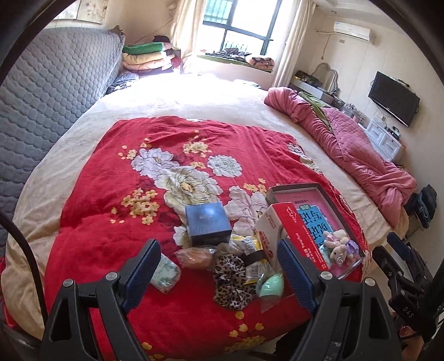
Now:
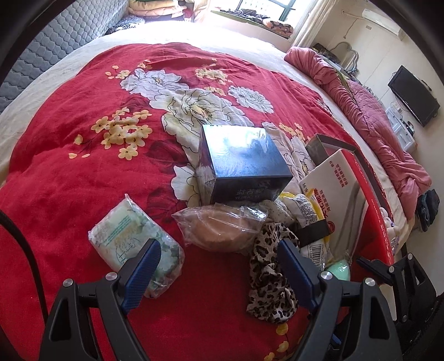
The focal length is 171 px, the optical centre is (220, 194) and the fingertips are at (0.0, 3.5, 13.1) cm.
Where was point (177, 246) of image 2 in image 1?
[177, 267]
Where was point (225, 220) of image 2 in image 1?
[196, 254]
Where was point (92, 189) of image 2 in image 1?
[131, 241]
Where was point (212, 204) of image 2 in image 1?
[192, 246]
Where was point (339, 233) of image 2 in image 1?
[276, 258]
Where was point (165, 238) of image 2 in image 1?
[171, 263]
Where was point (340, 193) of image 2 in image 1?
[273, 232]
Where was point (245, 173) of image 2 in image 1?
[206, 231]
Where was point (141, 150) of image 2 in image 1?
[155, 218]
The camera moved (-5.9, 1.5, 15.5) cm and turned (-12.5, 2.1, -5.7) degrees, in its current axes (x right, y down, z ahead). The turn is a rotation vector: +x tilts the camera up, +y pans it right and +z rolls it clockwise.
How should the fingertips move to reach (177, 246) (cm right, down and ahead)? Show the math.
In image 1: (177, 267)
Lens distortion: too large to triangulate
Estimated depth ≈ 12.4 cm
Right of the camera ≈ -3.3 cm
Down from the camera ≈ 4.0 cm
Offset = (right, down, depth) − fingertips = (-3.3, 4.0, 12.4) − (0.0, 3.5, 13.1) = (-3.3, 0.5, -0.7) cm
Would closing now pinch that exact spot? maybe
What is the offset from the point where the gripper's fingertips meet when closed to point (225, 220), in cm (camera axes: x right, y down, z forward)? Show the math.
In image 1: (196, 254)
Lens distortion: too large to triangulate
Estimated depth ≈ 11.9 cm
Right of the camera = (x − centre x) × depth / focal length = (225 − 220) × 11.9 / 171 = 0.3 cm
Down from the camera = (y − centre y) × depth / focal length = (220 − 194) × 11.9 / 171 = 1.8 cm
Offset = (right, down, depth) − fingertips = (0.3, 1.8, 11.9) − (0.0, 3.5, 13.1) = (0.3, -1.7, -1.2) cm
Would closing now pinch that exact spot? no
